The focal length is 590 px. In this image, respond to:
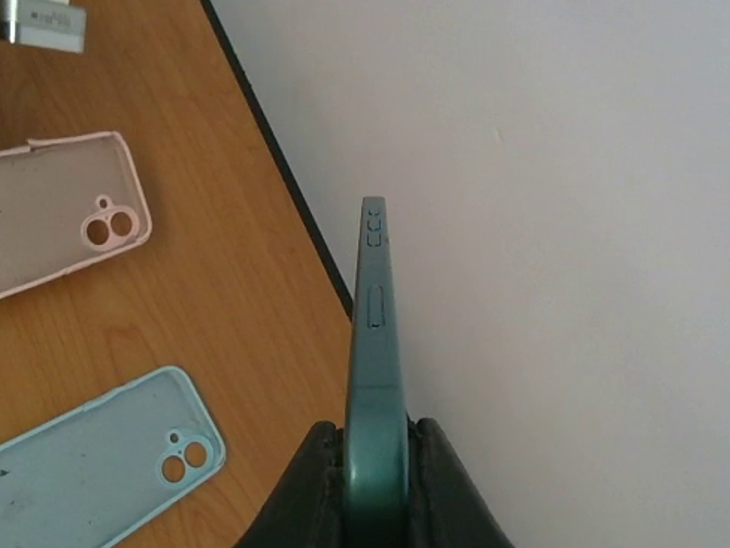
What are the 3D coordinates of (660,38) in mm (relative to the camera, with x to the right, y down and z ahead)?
(181, -144, 348)

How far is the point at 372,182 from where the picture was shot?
515mm

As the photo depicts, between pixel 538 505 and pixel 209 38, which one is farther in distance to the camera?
pixel 209 38

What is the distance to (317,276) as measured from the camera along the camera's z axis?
1.703 feet

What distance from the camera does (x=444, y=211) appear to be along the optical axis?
18.69 inches

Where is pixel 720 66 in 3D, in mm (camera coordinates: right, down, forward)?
(208, -121, 333)

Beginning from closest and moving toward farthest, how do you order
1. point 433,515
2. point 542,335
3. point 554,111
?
point 433,515
point 554,111
point 542,335

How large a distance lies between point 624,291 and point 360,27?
0.298 metres

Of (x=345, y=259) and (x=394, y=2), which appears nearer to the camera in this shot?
(x=394, y=2)

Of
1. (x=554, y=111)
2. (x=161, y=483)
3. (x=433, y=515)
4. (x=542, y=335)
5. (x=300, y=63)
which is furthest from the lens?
(x=300, y=63)

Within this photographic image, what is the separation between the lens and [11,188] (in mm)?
331

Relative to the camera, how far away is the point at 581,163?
0.396 metres

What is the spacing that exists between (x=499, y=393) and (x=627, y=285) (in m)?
0.141

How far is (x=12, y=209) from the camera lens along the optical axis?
33.0 cm

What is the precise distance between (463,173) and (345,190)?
0.408 ft

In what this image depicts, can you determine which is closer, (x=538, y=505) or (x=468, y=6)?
(x=468, y=6)

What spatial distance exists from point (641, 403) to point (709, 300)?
3.51 inches

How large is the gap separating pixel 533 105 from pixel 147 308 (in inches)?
11.95

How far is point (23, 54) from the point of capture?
0.406m

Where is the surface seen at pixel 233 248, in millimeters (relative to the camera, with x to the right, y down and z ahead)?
(-105, -21, 468)

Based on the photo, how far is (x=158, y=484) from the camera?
356 millimetres

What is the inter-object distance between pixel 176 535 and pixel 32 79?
0.322m

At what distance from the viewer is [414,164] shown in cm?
48.2
